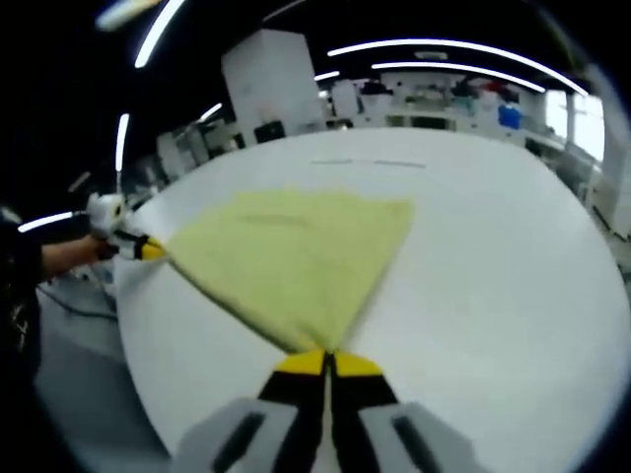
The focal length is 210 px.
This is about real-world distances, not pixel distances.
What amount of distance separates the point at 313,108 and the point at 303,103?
49.5 centimetres

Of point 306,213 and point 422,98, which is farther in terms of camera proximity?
point 422,98

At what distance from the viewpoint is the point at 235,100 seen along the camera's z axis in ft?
7.623

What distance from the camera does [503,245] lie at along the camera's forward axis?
0.547ft

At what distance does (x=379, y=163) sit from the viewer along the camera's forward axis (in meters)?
0.422

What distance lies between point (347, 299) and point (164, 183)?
6070 mm

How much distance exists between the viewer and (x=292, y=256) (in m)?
0.210

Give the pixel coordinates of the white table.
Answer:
(503,285)

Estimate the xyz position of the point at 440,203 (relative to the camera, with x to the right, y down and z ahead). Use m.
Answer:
(0.162, -0.074, 0.252)

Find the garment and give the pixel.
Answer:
(292, 256)

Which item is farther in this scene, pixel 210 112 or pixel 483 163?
pixel 210 112

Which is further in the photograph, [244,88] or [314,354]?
[244,88]

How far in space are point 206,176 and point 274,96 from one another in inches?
86.65

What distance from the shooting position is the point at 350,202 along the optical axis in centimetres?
27.8

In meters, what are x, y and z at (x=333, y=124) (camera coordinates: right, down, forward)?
(0.160, -2.303, 3.092)

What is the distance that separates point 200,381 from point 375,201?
0.962 ft

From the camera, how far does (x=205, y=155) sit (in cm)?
471.5

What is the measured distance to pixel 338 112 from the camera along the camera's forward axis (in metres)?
2.069

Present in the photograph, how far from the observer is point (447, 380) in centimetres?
9.8
